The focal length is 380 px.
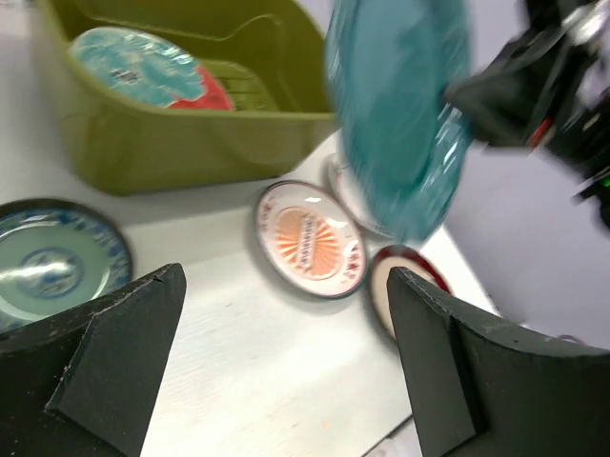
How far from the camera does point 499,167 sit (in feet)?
2.507

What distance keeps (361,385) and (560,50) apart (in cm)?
41.6

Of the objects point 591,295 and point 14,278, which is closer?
point 14,278

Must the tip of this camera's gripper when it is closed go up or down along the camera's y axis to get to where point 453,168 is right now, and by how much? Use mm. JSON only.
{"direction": "up", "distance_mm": 66}

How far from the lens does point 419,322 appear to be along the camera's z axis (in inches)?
4.35

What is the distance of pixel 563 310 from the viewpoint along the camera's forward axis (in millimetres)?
730

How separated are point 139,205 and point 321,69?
1.112ft

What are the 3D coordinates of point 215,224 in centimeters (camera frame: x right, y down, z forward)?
(-10.8, -1.1, 49.4)

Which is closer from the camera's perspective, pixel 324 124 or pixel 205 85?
pixel 324 124

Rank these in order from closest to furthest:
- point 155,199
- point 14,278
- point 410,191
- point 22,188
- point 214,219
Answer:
point 410,191, point 14,278, point 22,188, point 155,199, point 214,219

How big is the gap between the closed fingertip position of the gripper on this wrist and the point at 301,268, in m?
0.382

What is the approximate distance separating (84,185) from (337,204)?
0.366 m

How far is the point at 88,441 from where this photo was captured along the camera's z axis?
85 millimetres

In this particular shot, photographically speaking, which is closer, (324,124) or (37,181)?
(37,181)

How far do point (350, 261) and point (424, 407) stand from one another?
477mm

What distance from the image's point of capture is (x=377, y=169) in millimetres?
238

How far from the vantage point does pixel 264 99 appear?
2.124ft

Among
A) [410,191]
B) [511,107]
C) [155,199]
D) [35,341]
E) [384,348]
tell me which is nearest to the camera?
[35,341]

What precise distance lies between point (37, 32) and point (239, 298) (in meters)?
0.338

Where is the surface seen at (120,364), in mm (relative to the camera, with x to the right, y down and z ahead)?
(-47, 35, 99)

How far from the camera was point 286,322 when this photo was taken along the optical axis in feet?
1.562

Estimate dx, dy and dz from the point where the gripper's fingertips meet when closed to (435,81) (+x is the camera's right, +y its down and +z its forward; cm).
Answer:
(10.8, -13.0, 12.9)

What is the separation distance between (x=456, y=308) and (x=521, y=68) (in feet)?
0.916

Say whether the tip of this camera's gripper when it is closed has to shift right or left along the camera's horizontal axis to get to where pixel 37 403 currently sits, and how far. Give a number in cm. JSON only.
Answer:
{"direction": "left", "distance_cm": 4.3}

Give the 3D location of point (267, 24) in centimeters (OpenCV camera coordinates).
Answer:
(-4.9, -33.6, 60.0)

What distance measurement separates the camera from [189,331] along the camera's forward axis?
40.6 cm

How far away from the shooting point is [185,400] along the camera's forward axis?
36.9 centimetres
